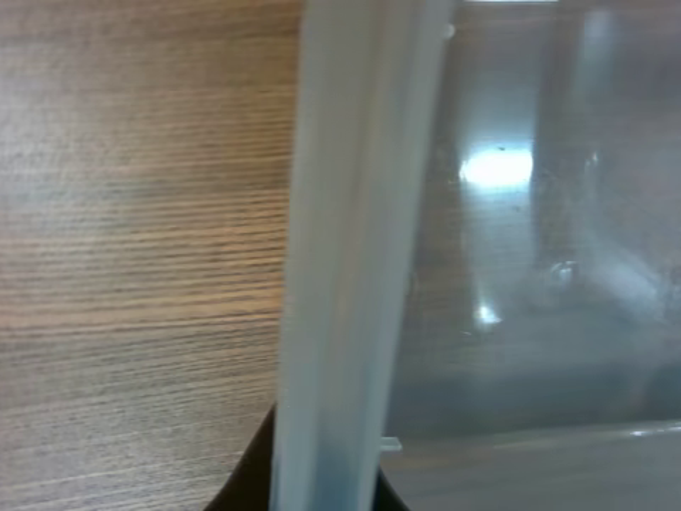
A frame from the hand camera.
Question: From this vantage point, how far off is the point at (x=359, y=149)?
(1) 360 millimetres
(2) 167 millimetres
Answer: 2

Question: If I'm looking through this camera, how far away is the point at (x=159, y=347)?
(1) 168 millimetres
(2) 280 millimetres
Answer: 1

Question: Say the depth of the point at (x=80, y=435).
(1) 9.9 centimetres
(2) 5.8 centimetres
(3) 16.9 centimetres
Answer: 3

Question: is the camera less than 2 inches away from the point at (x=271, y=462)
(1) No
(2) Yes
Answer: 1

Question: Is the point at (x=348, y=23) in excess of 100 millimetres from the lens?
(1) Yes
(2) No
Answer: 1

